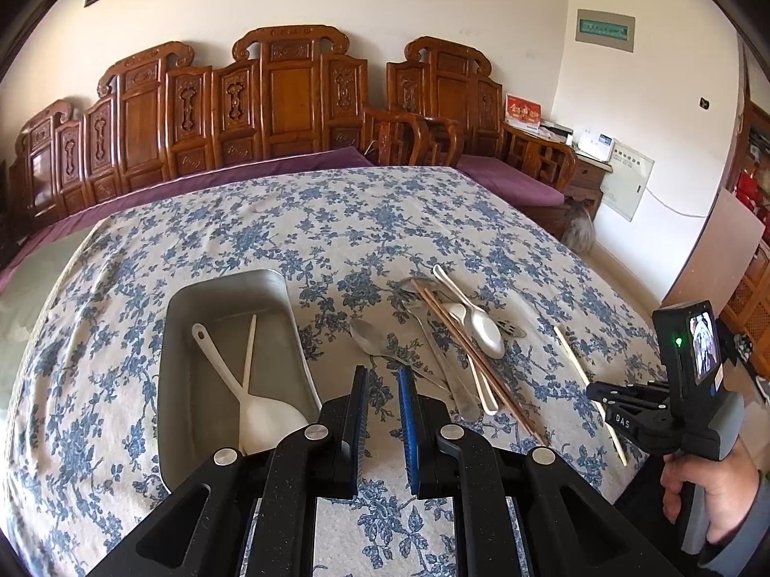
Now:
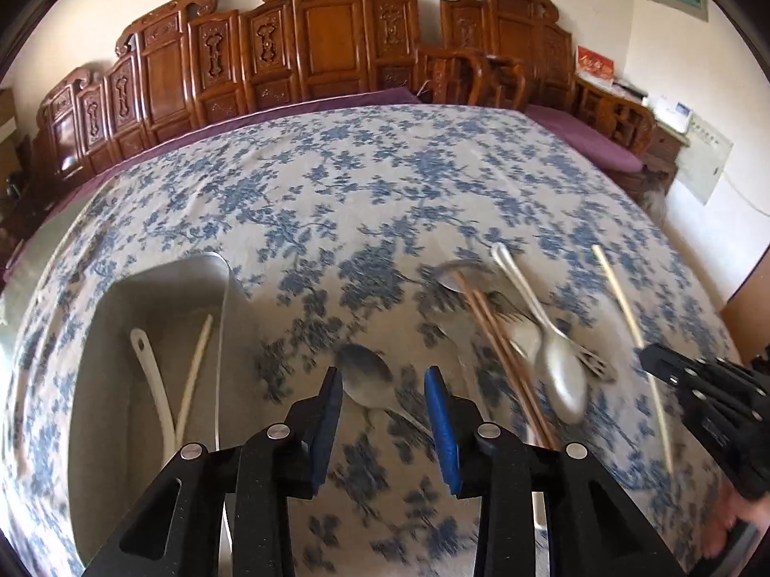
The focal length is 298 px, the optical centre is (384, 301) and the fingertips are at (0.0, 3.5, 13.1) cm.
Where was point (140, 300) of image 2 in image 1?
[202, 303]
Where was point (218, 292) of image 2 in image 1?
[273, 295]
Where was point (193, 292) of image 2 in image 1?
[249, 296]
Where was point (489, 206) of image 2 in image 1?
[429, 243]
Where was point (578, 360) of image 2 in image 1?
[496, 324]
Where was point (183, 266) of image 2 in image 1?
[241, 278]
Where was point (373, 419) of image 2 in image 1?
[375, 361]
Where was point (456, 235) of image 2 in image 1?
[409, 262]
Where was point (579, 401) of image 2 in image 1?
[499, 345]
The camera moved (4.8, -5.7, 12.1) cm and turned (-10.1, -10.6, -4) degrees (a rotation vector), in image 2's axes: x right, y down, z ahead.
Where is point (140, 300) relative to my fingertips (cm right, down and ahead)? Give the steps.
Match in image 1: (202, 303)
Lens distortion: too large to triangulate
Depth by eye: about 16.9 cm
Right of the camera: about -18.4 cm
Down from the camera: about -0.1 cm
From the fingertips = (right, down, depth) - fingertips = (-18.4, -0.1, 16.9) - (0.0, 3.5, 13.1) = (-18.4, -3.6, 3.8) cm
Is that point where the fingertips would close? no
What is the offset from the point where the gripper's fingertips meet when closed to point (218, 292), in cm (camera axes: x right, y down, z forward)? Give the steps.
Match in image 1: (273, 295)
Lens distortion: too large to triangulate
Depth by eye: about 18.6 cm
Right of the camera: about -11.7 cm
Down from the camera: about -0.6 cm
From the fingertips = (right, down, depth) - fingertips = (-11.7, -0.6, 18.6) - (0.0, 3.5, 13.1) = (-11.7, -4.1, 5.5) cm
Is that point where the fingertips would close? no
